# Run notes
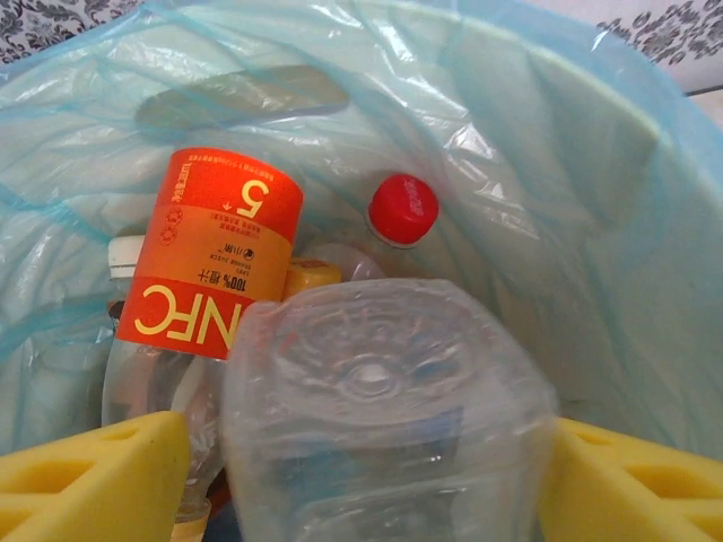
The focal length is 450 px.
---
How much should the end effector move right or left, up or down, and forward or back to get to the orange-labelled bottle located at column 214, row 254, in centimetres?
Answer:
Approximately 5.0 centimetres to the left, 1.0 centimetres up and 7.3 centimetres forward.
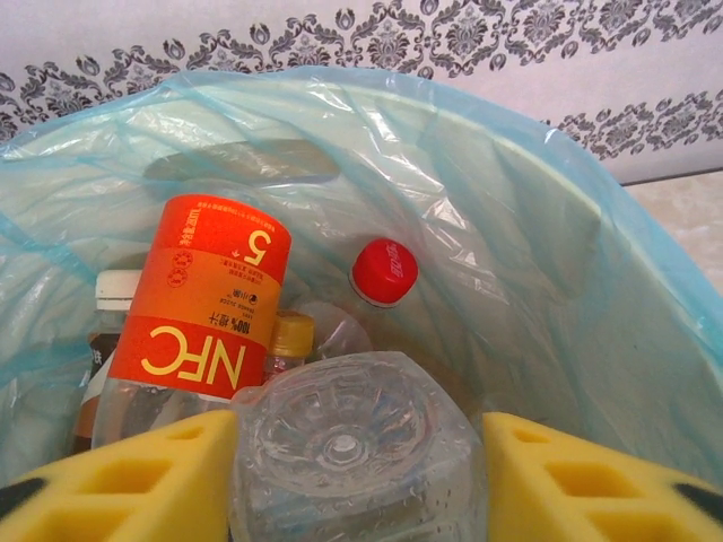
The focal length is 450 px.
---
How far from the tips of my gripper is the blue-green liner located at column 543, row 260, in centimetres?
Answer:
It's 9.9 centimetres.
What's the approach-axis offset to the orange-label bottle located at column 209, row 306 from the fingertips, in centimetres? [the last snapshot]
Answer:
About 7.5 centimetres.
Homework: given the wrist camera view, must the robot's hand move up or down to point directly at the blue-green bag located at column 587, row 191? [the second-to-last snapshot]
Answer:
Move the hand up.
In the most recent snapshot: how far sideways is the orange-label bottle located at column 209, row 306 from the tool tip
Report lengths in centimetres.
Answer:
Roughly 5.5 centimetres to the left.
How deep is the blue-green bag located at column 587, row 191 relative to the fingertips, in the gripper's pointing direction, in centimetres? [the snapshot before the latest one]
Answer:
It's 6.4 centimetres.
